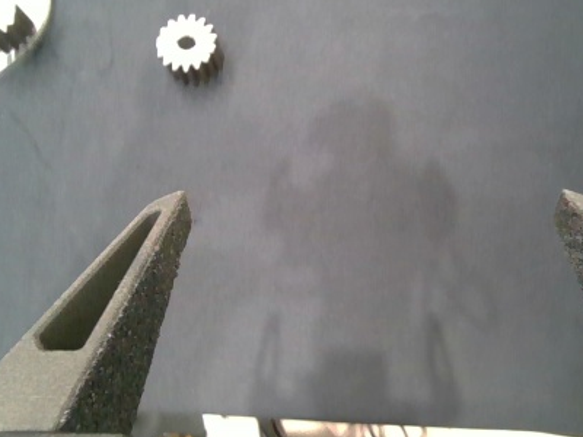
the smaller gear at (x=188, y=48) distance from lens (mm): 355
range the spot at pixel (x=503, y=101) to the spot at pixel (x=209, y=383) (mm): 290
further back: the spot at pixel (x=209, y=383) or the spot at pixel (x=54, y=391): spot at pixel (x=209, y=383)
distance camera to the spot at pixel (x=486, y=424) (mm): 291
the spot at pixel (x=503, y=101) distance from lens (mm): 343
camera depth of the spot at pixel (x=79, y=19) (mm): 385
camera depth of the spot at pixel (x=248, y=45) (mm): 369
